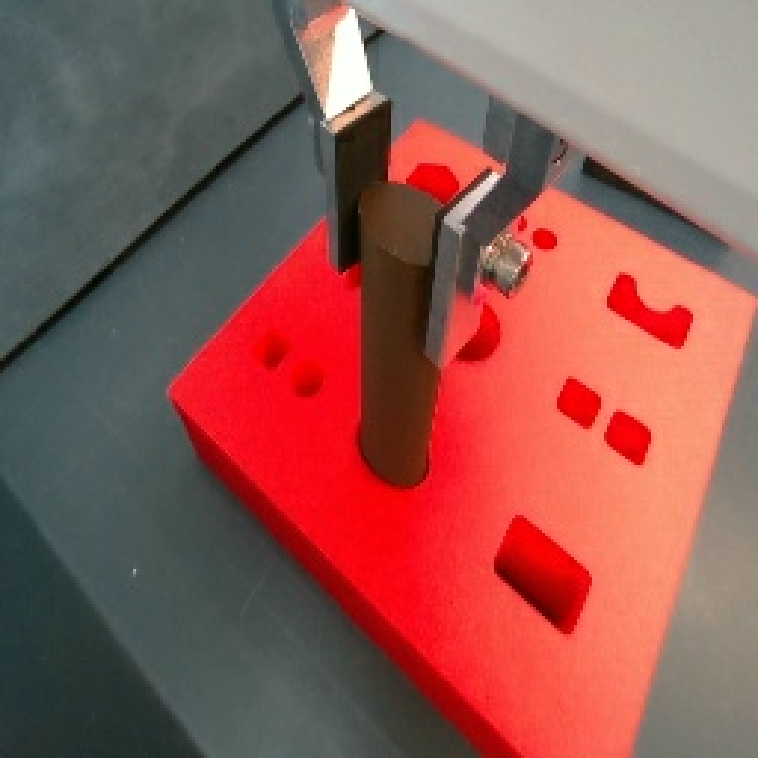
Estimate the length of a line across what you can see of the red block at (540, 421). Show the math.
True span ≈ 23.9 cm
Opposite edges: (351, 612), (696, 266)
Apparent span = sqrt((696 - 351)^2 + (612 - 266)^2) = 489 px
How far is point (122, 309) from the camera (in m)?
0.330
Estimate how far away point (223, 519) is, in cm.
25.6
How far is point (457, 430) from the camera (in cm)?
22.0
